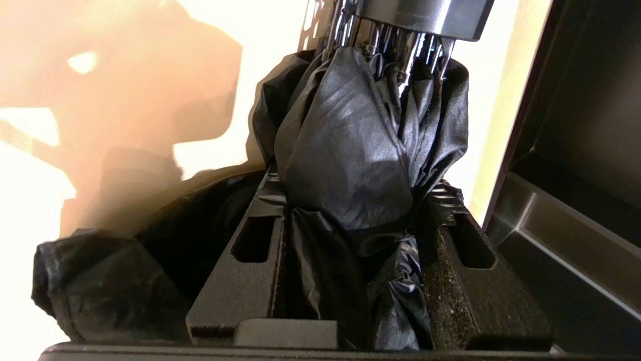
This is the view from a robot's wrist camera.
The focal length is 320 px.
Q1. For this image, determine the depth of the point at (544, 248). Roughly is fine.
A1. roughly 0.56 metres

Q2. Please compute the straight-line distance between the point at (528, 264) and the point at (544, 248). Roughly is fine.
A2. roughly 0.04 metres

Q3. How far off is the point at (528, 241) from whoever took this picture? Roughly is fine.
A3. roughly 0.59 metres

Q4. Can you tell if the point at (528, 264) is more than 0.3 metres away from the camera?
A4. yes

